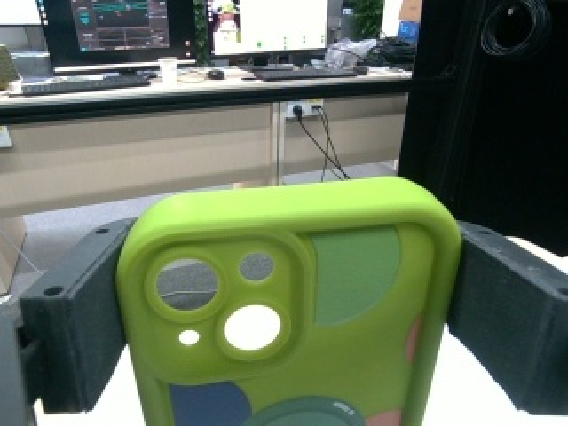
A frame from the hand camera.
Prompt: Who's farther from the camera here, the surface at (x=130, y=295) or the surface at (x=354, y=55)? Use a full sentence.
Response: When the surface at (x=130, y=295) and the surface at (x=354, y=55) are compared by camera distance, the farther is the surface at (x=354, y=55).

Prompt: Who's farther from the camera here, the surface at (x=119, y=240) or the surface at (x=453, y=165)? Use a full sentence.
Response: When the surface at (x=119, y=240) and the surface at (x=453, y=165) are compared by camera distance, the farther is the surface at (x=453, y=165).

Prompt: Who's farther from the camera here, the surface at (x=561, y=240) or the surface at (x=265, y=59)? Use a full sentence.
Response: When the surface at (x=561, y=240) and the surface at (x=265, y=59) are compared by camera distance, the farther is the surface at (x=265, y=59).

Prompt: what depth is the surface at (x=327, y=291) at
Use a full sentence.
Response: Seen from the camera, the surface at (x=327, y=291) lies at a depth of 9 centimeters.

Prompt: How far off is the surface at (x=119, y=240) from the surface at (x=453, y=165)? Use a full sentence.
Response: The surface at (x=119, y=240) lies at a distance from the surface at (x=453, y=165) of about 149 centimeters.

